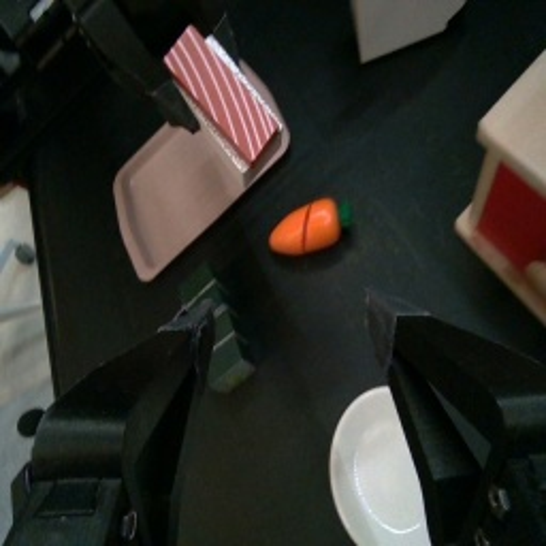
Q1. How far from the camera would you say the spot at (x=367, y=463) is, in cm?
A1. 26.8

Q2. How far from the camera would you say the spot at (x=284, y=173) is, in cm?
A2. 37.9

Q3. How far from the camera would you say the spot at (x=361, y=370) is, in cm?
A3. 29.3

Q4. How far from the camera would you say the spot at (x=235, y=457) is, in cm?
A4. 30.9

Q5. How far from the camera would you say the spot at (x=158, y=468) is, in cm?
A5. 10.4

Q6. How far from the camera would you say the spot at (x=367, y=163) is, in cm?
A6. 34.7

